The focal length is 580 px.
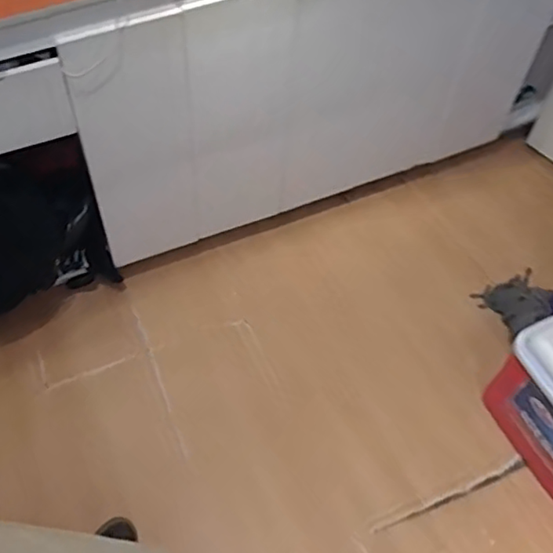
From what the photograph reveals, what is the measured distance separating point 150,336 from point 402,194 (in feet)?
3.055

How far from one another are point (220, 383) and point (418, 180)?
95.1cm

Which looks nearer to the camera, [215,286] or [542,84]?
[215,286]

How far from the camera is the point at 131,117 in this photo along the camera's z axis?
1215 mm

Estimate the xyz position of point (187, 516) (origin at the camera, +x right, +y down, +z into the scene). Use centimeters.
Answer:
(-20.8, 51.2, 135.3)

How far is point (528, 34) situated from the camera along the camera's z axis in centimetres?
159.6

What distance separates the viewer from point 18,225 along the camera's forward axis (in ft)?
4.562

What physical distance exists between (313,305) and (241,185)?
397 mm

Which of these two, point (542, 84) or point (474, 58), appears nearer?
point (474, 58)

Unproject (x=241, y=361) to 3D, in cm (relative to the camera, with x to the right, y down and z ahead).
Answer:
(-10.9, 21.7, 162.4)

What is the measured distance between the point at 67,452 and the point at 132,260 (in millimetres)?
521

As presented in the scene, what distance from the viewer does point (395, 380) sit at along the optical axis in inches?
63.94

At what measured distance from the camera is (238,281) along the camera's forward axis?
5.598 ft

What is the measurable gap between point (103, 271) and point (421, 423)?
90.2 centimetres

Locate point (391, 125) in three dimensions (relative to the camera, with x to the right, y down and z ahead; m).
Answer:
(0.311, -0.436, 1.676)

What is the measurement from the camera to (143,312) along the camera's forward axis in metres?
1.628

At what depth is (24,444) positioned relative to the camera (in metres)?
1.440

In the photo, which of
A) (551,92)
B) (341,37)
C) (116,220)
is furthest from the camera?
(551,92)

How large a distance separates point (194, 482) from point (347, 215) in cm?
90.2

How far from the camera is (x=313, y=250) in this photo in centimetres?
179.3

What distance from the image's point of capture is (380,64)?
4.832ft

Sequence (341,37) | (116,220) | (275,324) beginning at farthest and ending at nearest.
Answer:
(275,324)
(116,220)
(341,37)
